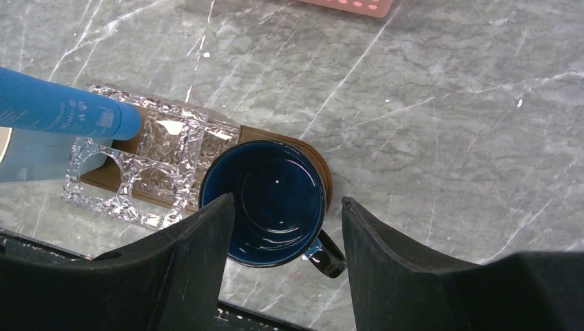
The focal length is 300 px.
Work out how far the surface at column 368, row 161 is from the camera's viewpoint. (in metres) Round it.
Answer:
About 0.31 m
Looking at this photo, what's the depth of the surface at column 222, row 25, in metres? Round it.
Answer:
About 0.33 m
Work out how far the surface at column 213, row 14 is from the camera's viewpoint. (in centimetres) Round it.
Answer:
About 33 cm
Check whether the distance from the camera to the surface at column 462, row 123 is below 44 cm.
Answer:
Yes
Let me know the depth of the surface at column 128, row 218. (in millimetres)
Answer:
About 224 mm
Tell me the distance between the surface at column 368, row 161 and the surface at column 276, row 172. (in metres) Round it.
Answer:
About 0.10 m
